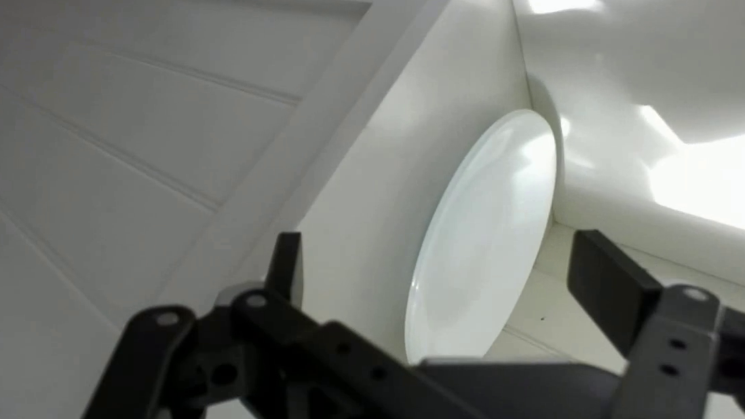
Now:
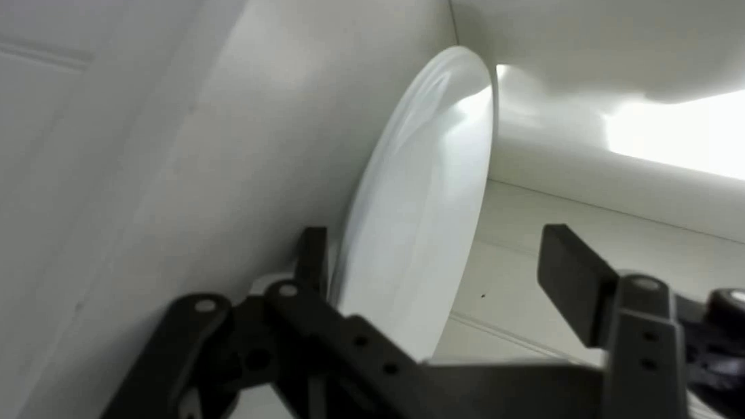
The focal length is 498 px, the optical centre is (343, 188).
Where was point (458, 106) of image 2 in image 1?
[523, 153]
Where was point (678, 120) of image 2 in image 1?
[704, 177]
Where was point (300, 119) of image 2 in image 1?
[415, 143]
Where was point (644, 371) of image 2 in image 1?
on the gripper
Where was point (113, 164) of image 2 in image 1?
[318, 154]
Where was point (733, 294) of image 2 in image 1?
moved
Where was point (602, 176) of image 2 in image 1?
[652, 224]
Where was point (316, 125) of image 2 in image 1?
[423, 149]
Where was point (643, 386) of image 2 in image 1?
on the gripper
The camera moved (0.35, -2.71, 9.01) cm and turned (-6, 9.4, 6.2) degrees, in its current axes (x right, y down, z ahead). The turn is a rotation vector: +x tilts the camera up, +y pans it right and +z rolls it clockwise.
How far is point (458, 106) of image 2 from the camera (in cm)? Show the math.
Same point in image 1: (523, 153)
Lens distortion: small
Without the rotation = (523, 153) rotated by (6, -9.4, -6.2) degrees = (430, 88)
Shift in x = 430 - 458 = -28 px
Pixels from centre = 430 - 343 = 87 px
Depth = (focal length * move right - pixels from centre * move ahead) / shift = (498 * 0.35 - 87 * 9.01) / (-28) = (174.3 - 783.87) / (-28) = -609.57 / (-28) = 21.8 cm
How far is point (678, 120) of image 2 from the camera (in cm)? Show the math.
Same point in image 1: (704, 177)
Lens distortion: small
Without the rotation = (704, 177) rotated by (6, -9.4, -6.2) degrees = (589, 96)
Shift in x = 589 - 678 = -89 px
Pixels from centre = 589 - 343 = 246 px
Depth = (focal length * move right - pixels from centre * move ahead) / shift = (498 * 0.35 - 246 * 9.01) / (-89) = (174.3 - 2216.46) / (-89) = -2042.16 / (-89) = 22.9 cm
